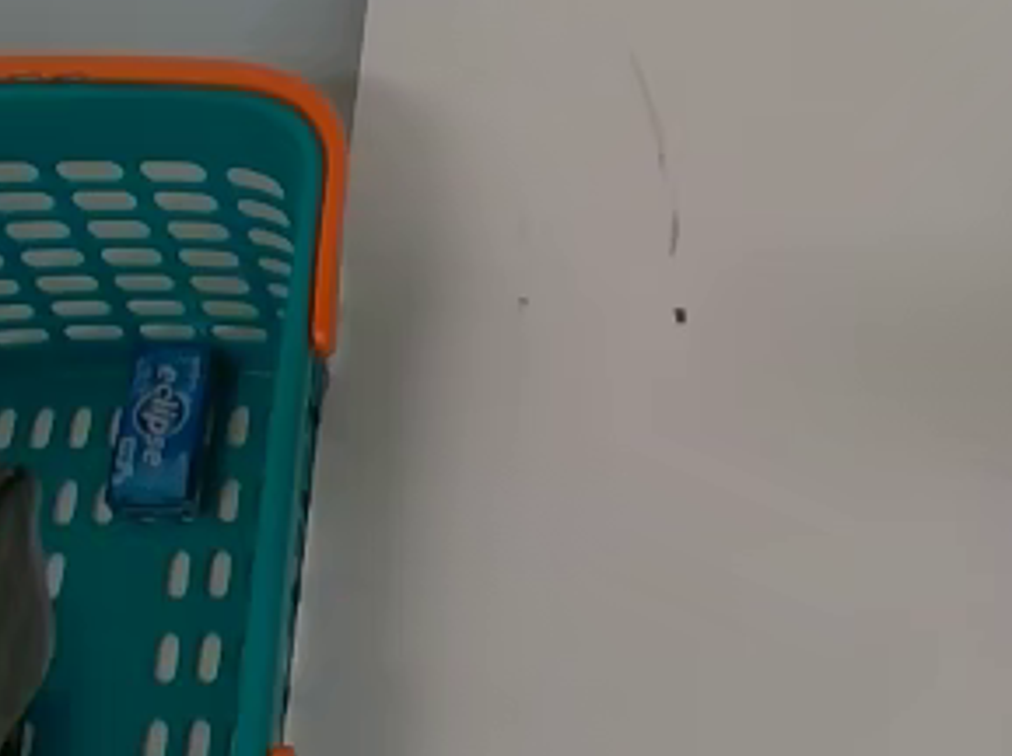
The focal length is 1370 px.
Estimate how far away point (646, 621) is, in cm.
45.0
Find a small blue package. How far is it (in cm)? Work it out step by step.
Pixel: (166, 404)
Endpoints: (150, 516), (172, 345)
Apparent size = sqrt((172 - 150)**2 + (516 - 345)**2) = 172 px
Actual size ~ 7.9 cm
Distance = focal length * actual size / apparent size = 1370 * 7.9 / 172 = 62.9 cm
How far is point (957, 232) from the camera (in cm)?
51.9
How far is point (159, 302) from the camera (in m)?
0.60
